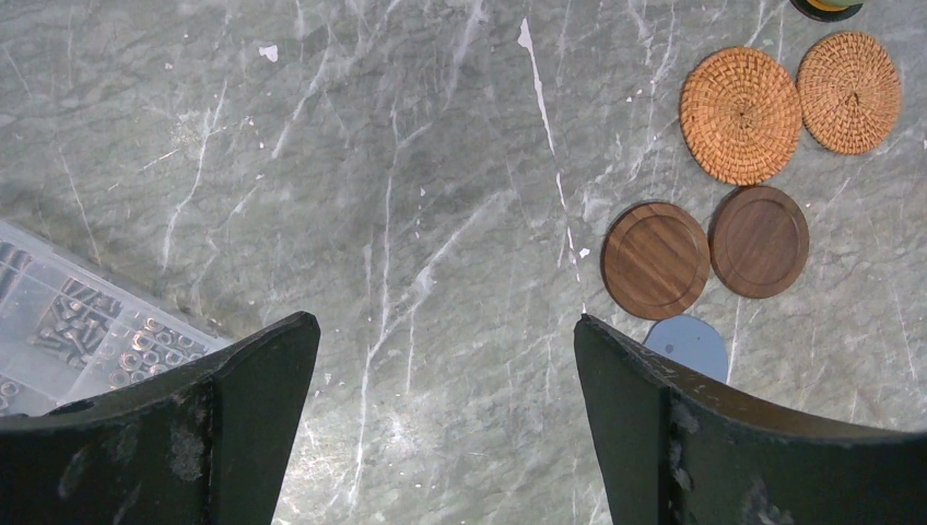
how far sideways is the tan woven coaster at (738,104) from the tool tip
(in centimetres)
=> right by 22.1 centimetres
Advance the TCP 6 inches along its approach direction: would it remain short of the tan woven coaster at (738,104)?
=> yep
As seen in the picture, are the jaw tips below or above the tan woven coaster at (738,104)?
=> below
